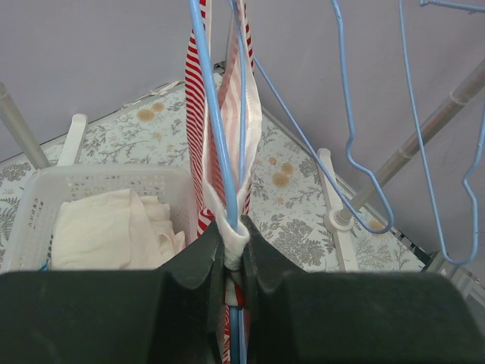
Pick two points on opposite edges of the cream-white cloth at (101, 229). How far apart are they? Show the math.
Actual size ~ 19.7 cm
Opposite edges: (54, 229), (172, 229)
Apparent size = 172 - 54 = 118 px
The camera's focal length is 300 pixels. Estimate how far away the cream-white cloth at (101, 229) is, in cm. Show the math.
Distance from the camera = focal length * actual size / apparent size = 300 * 19.7 / 118 = 50.1 cm
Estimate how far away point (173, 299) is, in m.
0.043
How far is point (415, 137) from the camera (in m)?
0.409
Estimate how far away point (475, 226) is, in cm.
56.4
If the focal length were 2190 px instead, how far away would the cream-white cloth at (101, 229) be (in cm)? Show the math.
Distance from the camera = focal length * actual size / apparent size = 2190 * 19.7 / 118 = 365.6 cm
